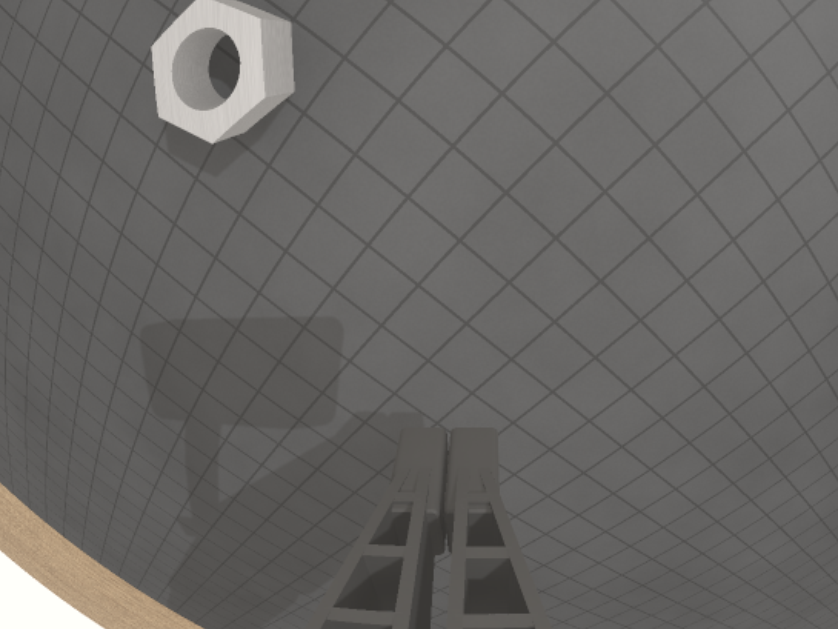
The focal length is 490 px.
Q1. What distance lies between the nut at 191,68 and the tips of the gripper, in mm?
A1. 118 mm

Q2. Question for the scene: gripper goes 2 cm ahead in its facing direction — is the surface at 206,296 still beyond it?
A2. yes

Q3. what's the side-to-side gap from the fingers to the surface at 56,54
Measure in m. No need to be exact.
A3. left by 0.13 m

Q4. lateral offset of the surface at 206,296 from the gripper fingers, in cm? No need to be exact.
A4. left by 8 cm

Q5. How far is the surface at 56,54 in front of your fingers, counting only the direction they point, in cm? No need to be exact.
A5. 4 cm

